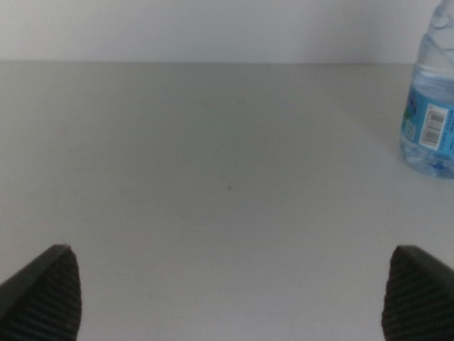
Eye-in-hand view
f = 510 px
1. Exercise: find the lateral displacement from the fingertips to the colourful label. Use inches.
6.2 inches to the right
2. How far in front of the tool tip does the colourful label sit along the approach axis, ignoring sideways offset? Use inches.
9.0 inches
